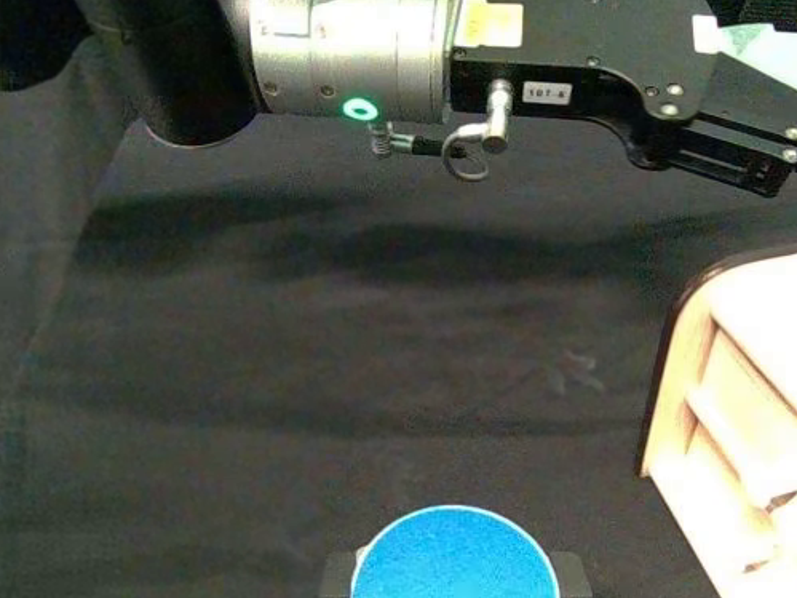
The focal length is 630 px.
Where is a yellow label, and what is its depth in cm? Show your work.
Position in the image: (486, 24)
Opposite edges: (459, 22), (523, 22)
Apparent size = 523 - 459 = 64 px
True size ~ 2.4 cm
Depth = focal length * true size / apparent size = 630 * 2.4 / 64 = 23.6 cm
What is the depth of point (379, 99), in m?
0.245
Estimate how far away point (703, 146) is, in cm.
21.8
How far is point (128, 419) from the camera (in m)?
0.298
